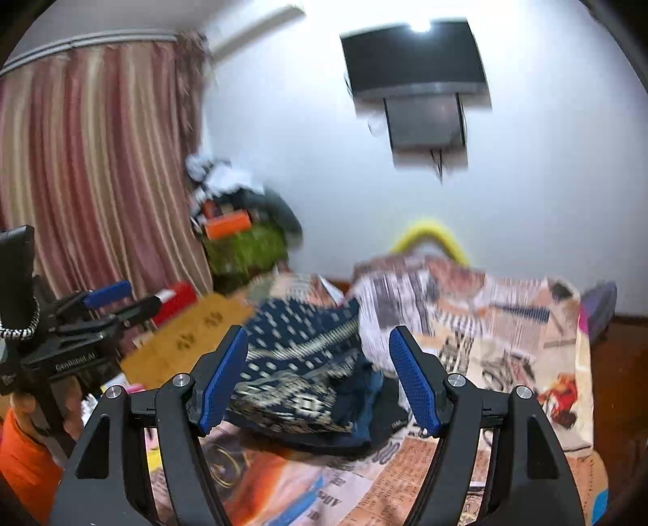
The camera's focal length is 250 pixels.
Work out how far the point at (x=425, y=365) is from the camera's viewpoint.
Answer: The estimated depth of the point at (x=425, y=365) from the camera is 8.7 cm.
Which is closer to where the photo was taken from, the point at (x=317, y=254) or the point at (x=249, y=336)?
Answer: Between the point at (x=317, y=254) and the point at (x=249, y=336), the one more in the foreground is the point at (x=249, y=336).
How far off is the point at (x=492, y=302) from whoever took this picture?
Answer: The camera sees the point at (x=492, y=302) at a depth of 55.4 cm.
In terms of depth, which comes first from the camera: the point at (x=497, y=334) or the point at (x=235, y=89)?
Answer: Comparing how far the point at (x=497, y=334) and the point at (x=235, y=89) are from the camera, the nearer is the point at (x=497, y=334).
From the camera, how far is the point at (x=502, y=162)?
Answer: The scene depth at the point at (x=502, y=162) is 94.3 cm.
